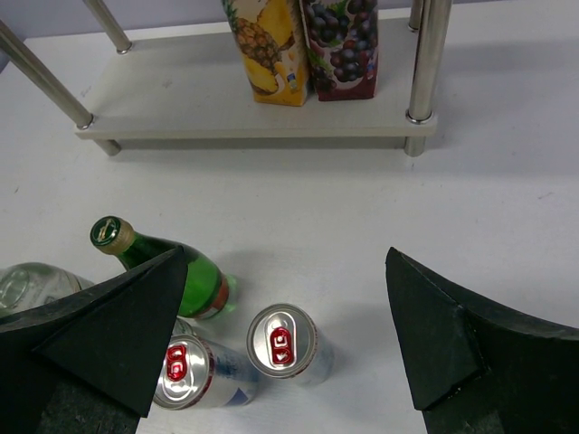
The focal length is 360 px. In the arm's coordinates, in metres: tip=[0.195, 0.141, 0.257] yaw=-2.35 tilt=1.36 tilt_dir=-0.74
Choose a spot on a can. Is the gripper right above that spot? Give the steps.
Can: at (288, 347)
Going straight down, the gripper lands at: (344, 345)
Error right in the picture: about -0.028 m
Error up in the picture: about -0.019 m
Picture right, in the arm's axes = (cos(yaw), sin(yaw)) = (cos(-2.35), sin(-2.35)) = (-0.703, -0.711)
Picture up, in the arm's axes = (-sin(yaw), cos(yaw)) = (0.711, -0.703)
Move = error right * picture right + error up * picture up = -0.028 * (-0.703, -0.711) + (-0.019) * (0.711, -0.703) = (0.006, 0.033) m
New position = tip + move = (0.195, 0.141) + (0.006, 0.033) = (0.201, 0.174) m
Distance to move = sqrt(0.006^2 + 0.033^2) = 0.034 m
Lined up (within 0.02 m)? 0.034 >= 0.02, so no
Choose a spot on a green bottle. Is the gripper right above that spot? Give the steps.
Green bottle: at (205, 294)
Going straight down, the gripper lands at: (344, 345)
Error right in the picture: about -0.131 m
Error up in the picture: about 0.045 m
Picture right, in the arm's axes = (cos(yaw), sin(yaw)) = (cos(-2.35), sin(-2.35)) = (-0.703, -0.711)
Picture up, in the arm's axes = (-sin(yaw), cos(yaw)) = (0.711, -0.703)
Move = error right * picture right + error up * picture up = -0.131 * (-0.703, -0.711) + 0.045 * (0.711, -0.703) = (0.124, 0.062) m
New position = tip + move = (0.195, 0.141) + (0.124, 0.062) = (0.319, 0.203) m
Distance to move = sqrt(0.124^2 + 0.062^2) = 0.139 m
Lined up (within 0.02 m)? 0.139 >= 0.02, so no
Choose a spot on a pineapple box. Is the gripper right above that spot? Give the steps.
Pineapple box: at (266, 26)
Going straight down, the gripper lands at: (344, 345)
Error right in the picture: about -0.044 m
Error up in the picture: about 0.279 m
Picture right, in the arm's axes = (cos(yaw), sin(yaw)) = (cos(-2.35), sin(-2.35)) = (-0.703, -0.711)
Picture up, in the arm's axes = (-sin(yaw), cos(yaw)) = (0.711, -0.703)
Move = error right * picture right + error up * picture up = -0.044 * (-0.703, -0.711) + 0.279 * (0.711, -0.703) = (0.229, -0.165) m
New position = tip + move = (0.195, 0.141) + (0.229, -0.165) = (0.424, -0.024) m
Distance to move = sqrt(0.229^2 + (-0.165)^2) = 0.282 m
Lined up (within 0.02 m)? 0.282 >= 0.02, so no
